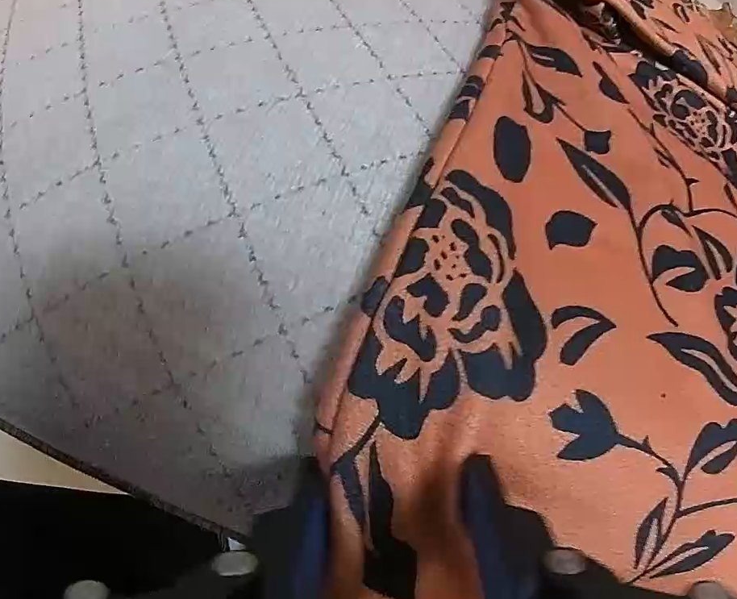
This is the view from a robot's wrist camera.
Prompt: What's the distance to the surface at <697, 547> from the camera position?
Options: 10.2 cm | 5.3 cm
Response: 10.2 cm

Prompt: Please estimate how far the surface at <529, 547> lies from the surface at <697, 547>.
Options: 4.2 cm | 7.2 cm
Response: 7.2 cm

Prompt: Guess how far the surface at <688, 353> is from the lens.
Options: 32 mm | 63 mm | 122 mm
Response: 122 mm

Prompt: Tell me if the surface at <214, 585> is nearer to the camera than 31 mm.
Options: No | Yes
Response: No

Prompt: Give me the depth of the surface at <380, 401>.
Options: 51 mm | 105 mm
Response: 105 mm

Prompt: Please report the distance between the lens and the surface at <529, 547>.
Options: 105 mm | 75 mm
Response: 75 mm

